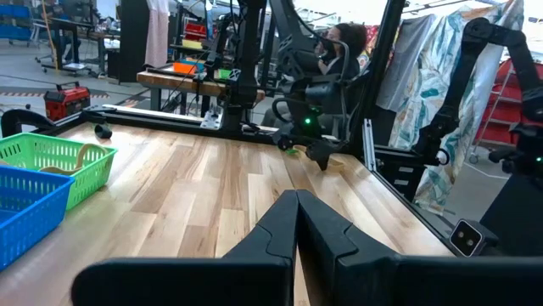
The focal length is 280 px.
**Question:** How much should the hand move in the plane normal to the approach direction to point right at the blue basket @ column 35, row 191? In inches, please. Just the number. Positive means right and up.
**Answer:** [-11.9, -3.9]

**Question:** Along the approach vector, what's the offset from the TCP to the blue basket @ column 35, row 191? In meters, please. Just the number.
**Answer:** 0.199

